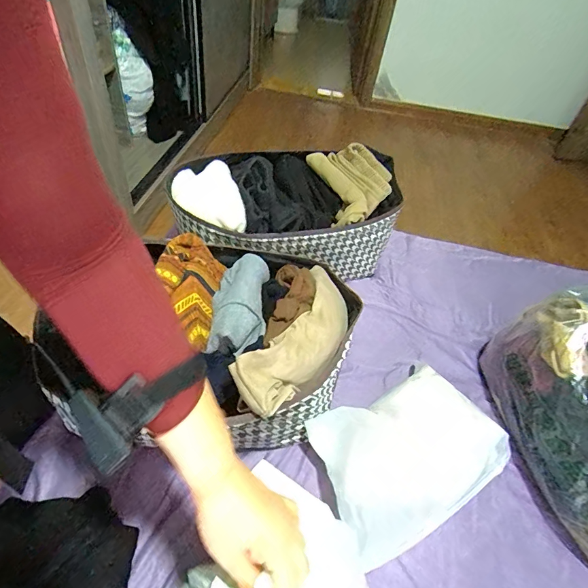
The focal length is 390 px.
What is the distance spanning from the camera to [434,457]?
62.6cm

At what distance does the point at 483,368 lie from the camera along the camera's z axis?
0.81 metres

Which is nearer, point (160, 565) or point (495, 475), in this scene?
point (160, 565)

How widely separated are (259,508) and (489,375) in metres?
0.60

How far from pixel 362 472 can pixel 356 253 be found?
0.44 meters

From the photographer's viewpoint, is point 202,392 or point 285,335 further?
point 285,335

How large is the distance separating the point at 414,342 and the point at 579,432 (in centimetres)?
30.2

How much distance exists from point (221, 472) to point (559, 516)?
0.57 meters

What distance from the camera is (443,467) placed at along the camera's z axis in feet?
2.03

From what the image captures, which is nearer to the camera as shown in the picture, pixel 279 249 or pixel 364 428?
pixel 364 428

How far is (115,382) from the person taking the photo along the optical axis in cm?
30.2

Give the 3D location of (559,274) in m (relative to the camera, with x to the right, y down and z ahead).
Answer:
(0.700, -0.054, 1.077)

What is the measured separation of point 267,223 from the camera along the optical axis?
74.3cm

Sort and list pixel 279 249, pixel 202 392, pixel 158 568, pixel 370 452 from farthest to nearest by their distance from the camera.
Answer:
pixel 279 249
pixel 370 452
pixel 158 568
pixel 202 392

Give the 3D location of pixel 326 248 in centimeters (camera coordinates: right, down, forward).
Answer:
(6.5, -9.5, 80.1)

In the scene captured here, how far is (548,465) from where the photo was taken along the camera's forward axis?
63.4cm

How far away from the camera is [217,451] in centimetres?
33.9

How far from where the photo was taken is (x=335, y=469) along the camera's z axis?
1.939 ft

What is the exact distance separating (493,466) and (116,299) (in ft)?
2.06

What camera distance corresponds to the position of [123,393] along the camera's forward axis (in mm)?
302

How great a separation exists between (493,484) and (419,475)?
0.15 m

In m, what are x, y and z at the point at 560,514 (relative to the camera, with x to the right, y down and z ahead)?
(0.396, 0.328, 0.628)

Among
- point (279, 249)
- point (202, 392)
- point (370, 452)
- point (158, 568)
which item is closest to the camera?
point (202, 392)
